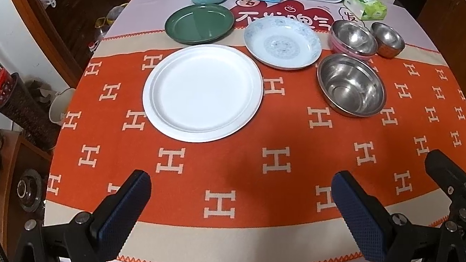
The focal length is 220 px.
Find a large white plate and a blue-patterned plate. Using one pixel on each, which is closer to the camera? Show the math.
Large white plate: pixel (202, 93), depth ≈ 40.9 cm
Blue-patterned plate: pixel (282, 48), depth ≈ 47.6 cm
Depths: 40.9 < 47.6
Closer: large white plate
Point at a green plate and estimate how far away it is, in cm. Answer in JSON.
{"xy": [199, 23], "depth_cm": 52.6}
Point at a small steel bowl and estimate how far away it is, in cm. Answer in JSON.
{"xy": [387, 40], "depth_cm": 47.8}
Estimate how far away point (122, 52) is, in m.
0.479
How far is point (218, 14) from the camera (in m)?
0.537
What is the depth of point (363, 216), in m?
0.075
